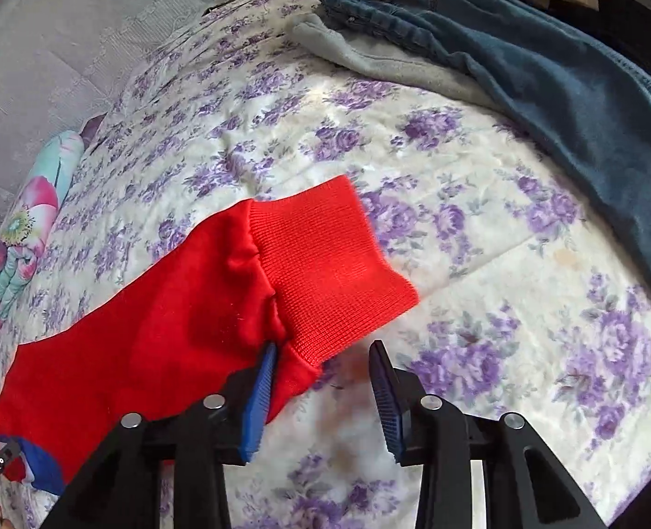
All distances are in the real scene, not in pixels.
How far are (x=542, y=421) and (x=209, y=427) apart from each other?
0.124 metres

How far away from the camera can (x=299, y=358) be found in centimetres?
10.6

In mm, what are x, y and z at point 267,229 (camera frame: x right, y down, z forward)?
(-25, -15, 121)

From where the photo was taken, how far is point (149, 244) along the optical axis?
0.708 feet

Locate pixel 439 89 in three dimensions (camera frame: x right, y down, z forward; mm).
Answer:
(96, -150, 196)

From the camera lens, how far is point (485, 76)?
165 mm

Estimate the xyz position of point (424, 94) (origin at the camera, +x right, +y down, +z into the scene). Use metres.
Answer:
(0.083, -0.143, 0.200)

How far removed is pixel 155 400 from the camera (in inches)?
4.92

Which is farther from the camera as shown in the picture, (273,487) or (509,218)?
(509,218)

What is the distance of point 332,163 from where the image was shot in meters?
0.194

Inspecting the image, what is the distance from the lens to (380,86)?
0.229 meters

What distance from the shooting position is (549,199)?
12.3 centimetres

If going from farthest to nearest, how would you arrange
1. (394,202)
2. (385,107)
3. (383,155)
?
(385,107) → (383,155) → (394,202)

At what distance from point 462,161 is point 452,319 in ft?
0.332

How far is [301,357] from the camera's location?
4.19 inches

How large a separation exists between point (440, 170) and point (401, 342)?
0.106 m

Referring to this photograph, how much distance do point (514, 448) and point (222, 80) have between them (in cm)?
54.5

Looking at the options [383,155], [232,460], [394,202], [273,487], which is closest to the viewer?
[232,460]

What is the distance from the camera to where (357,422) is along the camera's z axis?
0.108m

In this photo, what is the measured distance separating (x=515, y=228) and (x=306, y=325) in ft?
0.378

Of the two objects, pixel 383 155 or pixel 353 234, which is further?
pixel 383 155

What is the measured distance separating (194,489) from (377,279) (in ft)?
0.324

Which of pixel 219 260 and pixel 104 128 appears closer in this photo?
pixel 219 260
